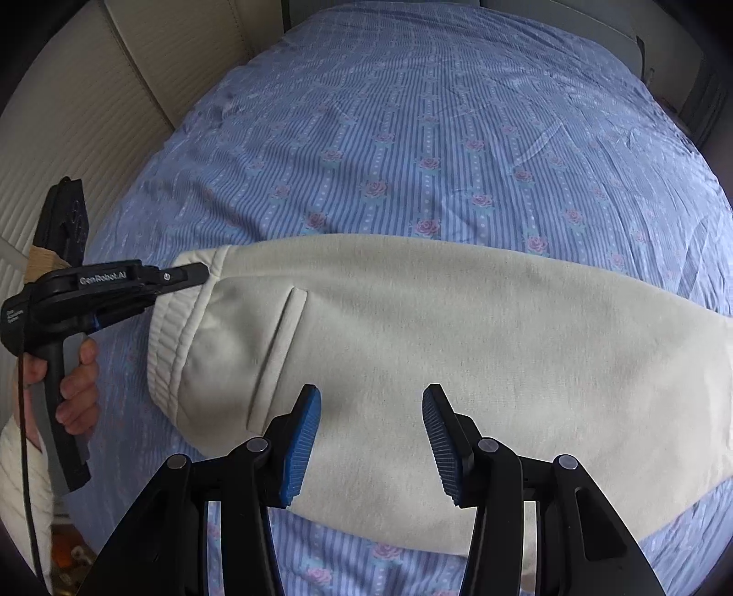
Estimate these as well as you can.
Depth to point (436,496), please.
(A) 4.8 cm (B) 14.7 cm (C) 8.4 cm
B
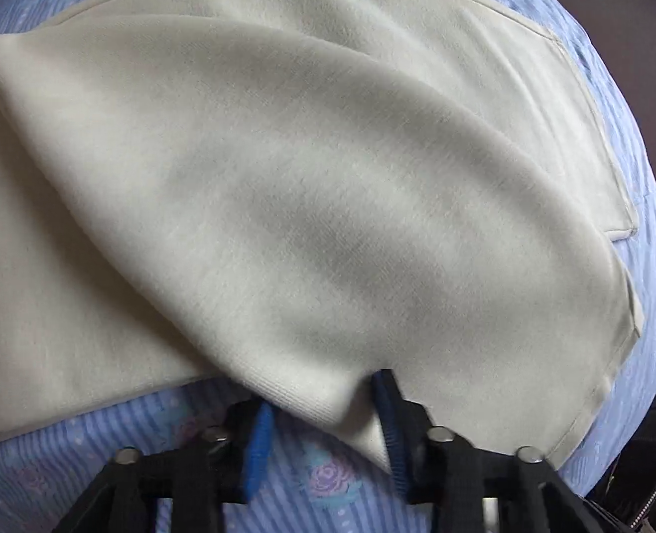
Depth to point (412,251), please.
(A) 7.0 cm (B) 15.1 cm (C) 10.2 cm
C
